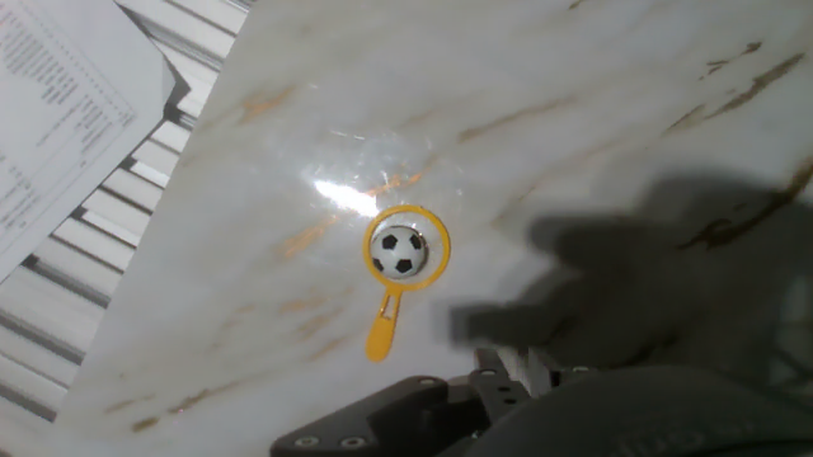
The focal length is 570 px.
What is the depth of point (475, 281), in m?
0.40
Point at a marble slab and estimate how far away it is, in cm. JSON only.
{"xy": [588, 125], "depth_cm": 39.3}
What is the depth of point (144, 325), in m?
0.40
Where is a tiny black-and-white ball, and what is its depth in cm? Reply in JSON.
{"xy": [399, 251], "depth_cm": 36.3}
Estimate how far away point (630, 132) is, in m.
0.39
